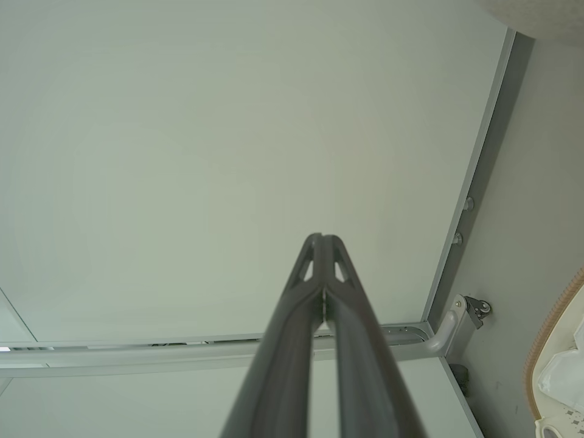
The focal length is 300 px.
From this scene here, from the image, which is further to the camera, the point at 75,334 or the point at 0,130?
the point at 75,334

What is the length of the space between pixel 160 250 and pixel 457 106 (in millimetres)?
747

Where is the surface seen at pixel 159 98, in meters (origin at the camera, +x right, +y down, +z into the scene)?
(-0.251, -0.229, 0.577)

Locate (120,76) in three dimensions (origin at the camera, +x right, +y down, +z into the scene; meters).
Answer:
(-0.313, -0.260, 0.556)

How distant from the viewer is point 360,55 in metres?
0.55

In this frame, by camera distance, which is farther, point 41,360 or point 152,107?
point 41,360

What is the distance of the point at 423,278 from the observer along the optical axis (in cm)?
83.3

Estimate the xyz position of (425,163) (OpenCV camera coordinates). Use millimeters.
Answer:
(304, -126, 656)

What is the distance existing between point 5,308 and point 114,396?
379 millimetres

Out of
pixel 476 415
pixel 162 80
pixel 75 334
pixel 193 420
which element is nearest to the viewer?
pixel 162 80

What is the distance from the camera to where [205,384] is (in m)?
0.74

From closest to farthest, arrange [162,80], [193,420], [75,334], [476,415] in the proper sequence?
[162,80] → [193,420] → [476,415] → [75,334]

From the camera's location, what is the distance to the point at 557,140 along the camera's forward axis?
500mm

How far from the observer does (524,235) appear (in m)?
0.59

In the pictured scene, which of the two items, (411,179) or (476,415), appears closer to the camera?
(411,179)

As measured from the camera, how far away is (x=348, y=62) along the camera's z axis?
0.55m

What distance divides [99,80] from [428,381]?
38.90 inches

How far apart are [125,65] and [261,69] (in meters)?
0.24

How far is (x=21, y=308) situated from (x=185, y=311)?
423mm

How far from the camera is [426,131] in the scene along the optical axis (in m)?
0.62

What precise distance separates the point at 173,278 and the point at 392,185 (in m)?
0.60

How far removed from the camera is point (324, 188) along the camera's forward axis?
26.93 inches

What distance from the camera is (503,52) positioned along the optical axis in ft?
1.76
